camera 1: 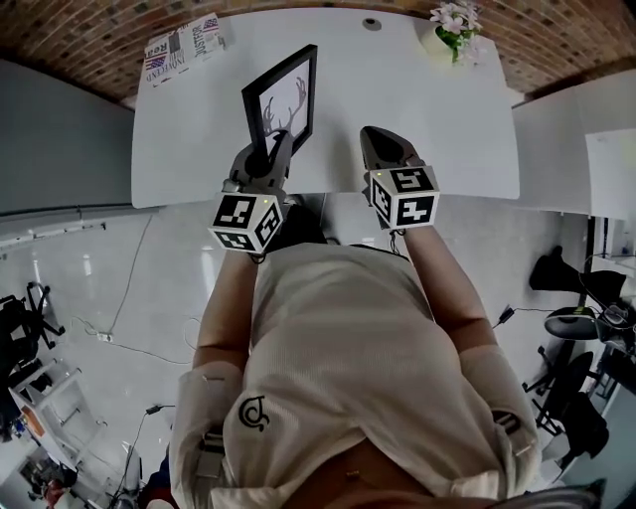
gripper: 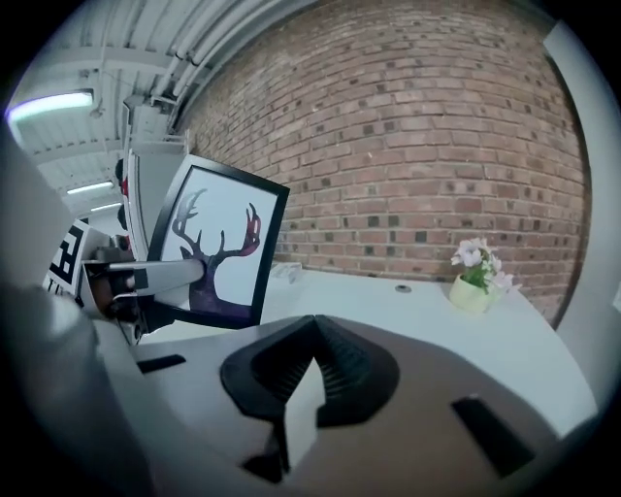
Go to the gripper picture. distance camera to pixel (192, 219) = 14.3 centimetres.
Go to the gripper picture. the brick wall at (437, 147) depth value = 36.2 centimetres.
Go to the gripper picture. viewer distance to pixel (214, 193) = 15.4 centimetres.
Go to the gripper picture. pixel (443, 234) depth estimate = 42.7 centimetres.
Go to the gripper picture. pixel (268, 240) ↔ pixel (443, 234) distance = 58.4 centimetres.
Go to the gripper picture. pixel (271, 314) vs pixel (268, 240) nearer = Pixel (268, 240).
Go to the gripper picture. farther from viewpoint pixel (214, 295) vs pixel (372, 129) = Pixel (372, 129).
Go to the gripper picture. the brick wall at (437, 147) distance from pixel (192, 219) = 68.5 centimetres.
